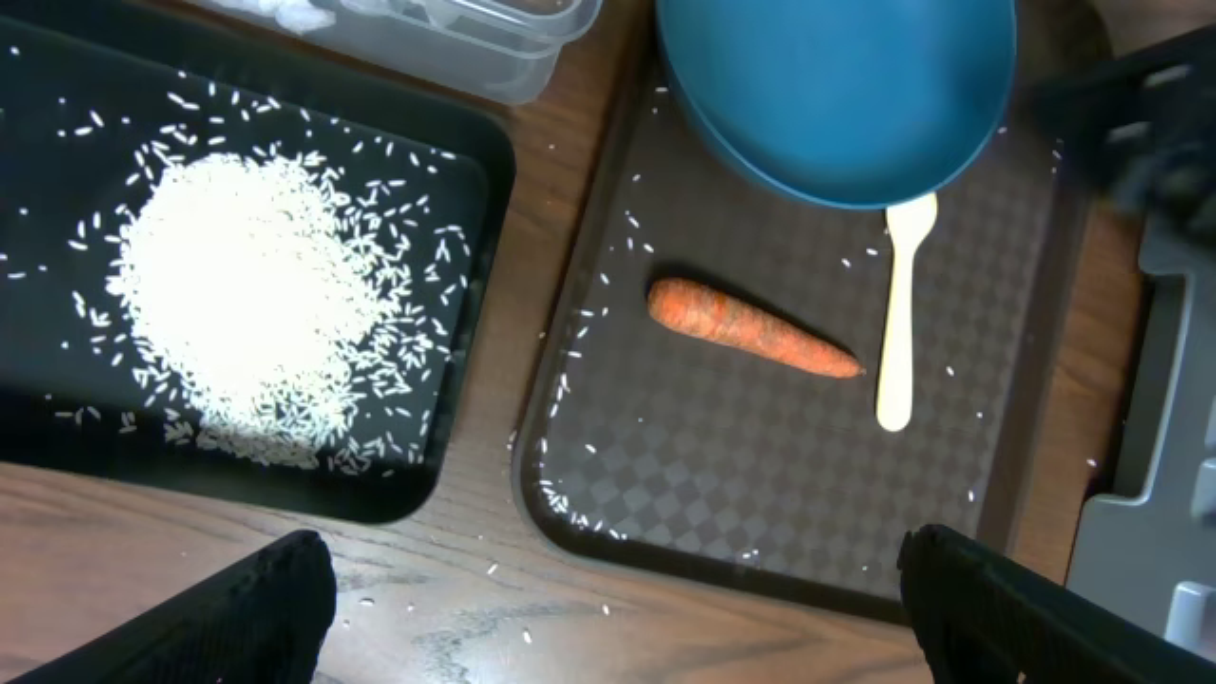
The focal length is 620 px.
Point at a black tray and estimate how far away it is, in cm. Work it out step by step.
Location: (99, 56)
Opposite edges: (188, 490), (264, 48)
Size in pixels = √((264 - 188)² + (490 - 48)²) = 448 px
Actual size ≈ 20.2 cm
Depth = focal length × actual size / size in pixels = 620 × 20.2 / 448 = 28.0 cm
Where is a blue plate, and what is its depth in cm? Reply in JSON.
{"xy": [842, 94], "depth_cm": 35.5}
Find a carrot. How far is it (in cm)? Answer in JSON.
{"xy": [698, 312], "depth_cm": 31.0}
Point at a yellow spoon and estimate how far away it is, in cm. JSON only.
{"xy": [918, 219], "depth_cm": 36.2}
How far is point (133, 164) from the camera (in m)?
0.277
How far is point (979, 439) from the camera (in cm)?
37.4
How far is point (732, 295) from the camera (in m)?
0.339
